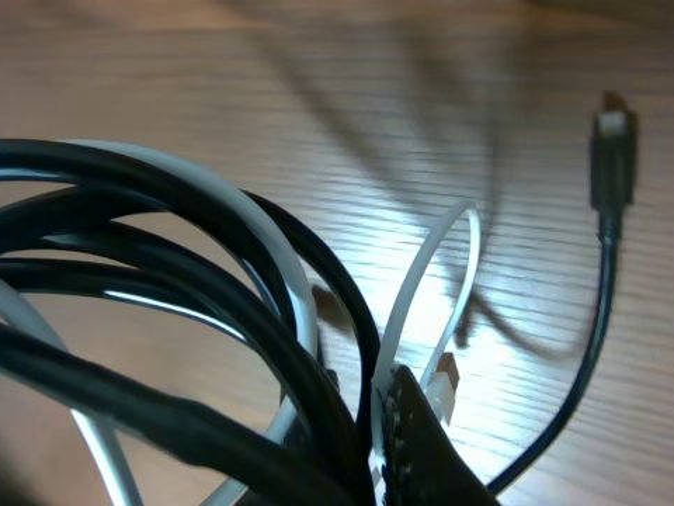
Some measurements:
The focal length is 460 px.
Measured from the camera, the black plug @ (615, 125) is 5 in away.
